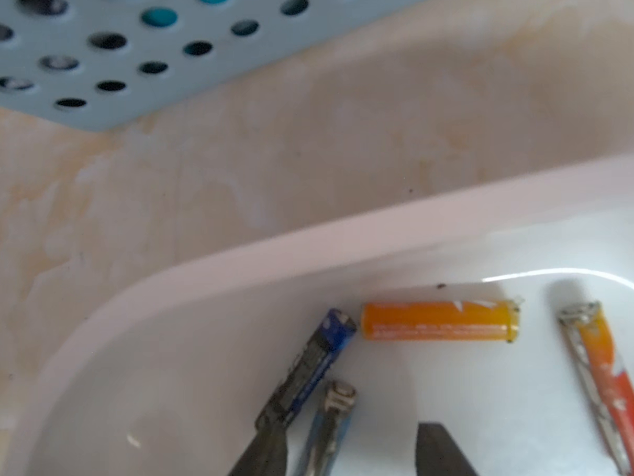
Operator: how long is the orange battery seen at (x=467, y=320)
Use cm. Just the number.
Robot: 4.3
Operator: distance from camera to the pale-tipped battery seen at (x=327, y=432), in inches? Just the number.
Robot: 4.3
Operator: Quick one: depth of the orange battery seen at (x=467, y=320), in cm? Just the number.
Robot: 9.8
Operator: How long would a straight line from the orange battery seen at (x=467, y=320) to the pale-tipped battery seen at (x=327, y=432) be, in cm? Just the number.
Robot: 5.3
